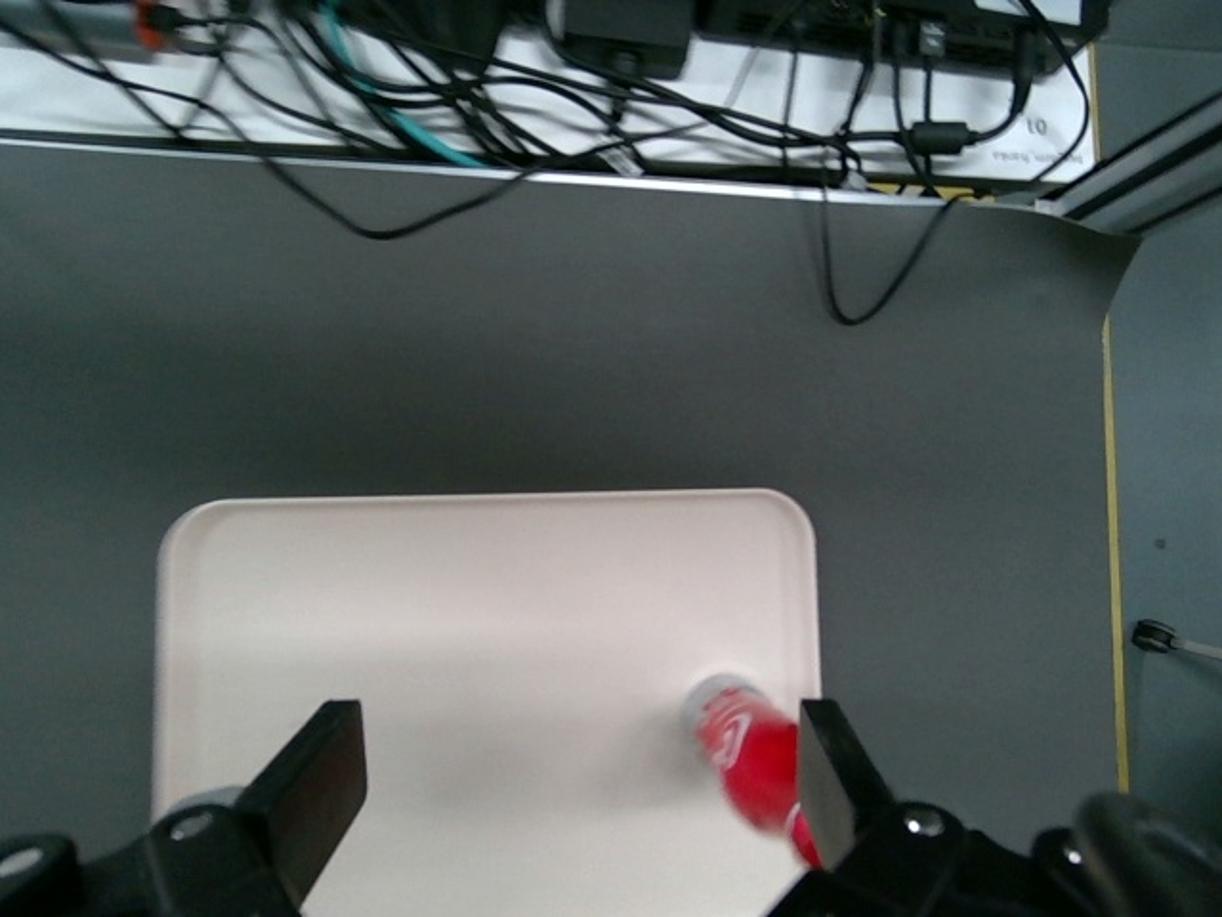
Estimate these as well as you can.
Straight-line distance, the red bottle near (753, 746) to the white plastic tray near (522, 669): six inches.
